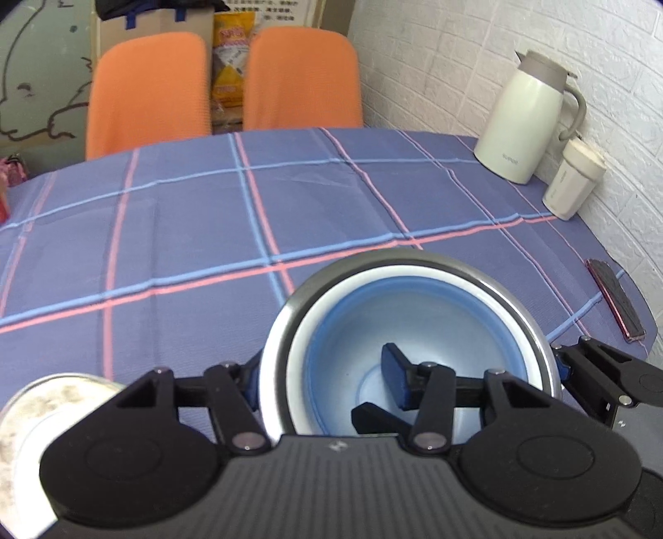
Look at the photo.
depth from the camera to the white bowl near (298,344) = 121 mm
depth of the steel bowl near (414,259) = 155 mm
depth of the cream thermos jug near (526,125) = 420 mm
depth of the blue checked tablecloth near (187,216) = 280 mm
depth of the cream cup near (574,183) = 397 mm
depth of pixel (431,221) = 347 mm
